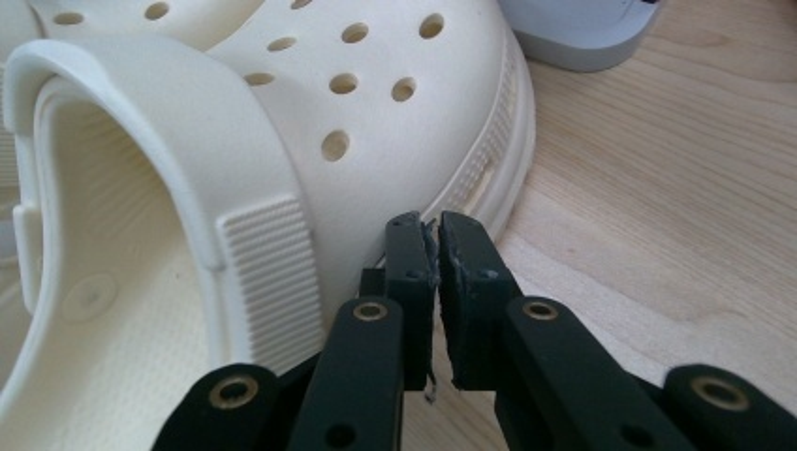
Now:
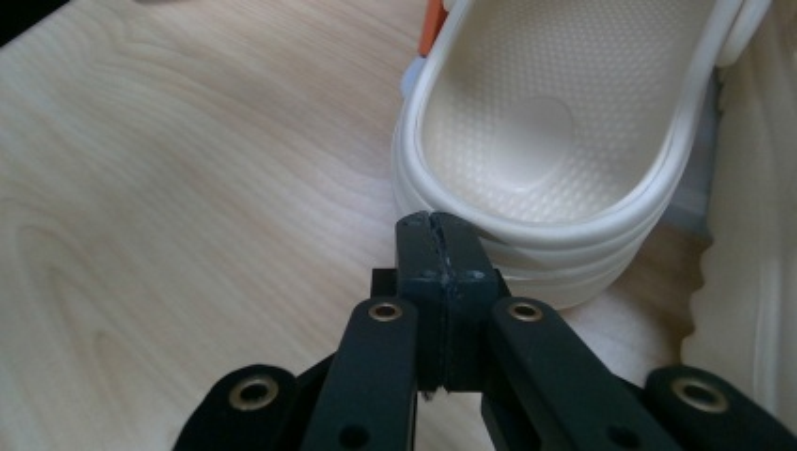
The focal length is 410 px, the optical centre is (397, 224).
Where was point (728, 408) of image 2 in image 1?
on the gripper
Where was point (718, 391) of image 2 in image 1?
on the gripper
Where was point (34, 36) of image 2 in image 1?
out of view
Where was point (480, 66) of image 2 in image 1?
out of view
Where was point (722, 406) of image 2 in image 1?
on the gripper
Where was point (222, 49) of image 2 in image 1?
out of view
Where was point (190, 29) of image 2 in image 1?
out of view
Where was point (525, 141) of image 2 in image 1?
out of view
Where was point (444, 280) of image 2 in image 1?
on the gripper
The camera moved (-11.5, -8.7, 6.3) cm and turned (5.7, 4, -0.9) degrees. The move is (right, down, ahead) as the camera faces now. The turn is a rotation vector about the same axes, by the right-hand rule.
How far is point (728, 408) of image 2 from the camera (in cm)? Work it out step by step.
Match in image 1: it moves with the camera, so can't triangulate
Depth ≈ 5.3 cm
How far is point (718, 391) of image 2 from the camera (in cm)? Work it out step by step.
Match in image 1: it moves with the camera, so can't triangulate
Depth ≈ 5.5 cm
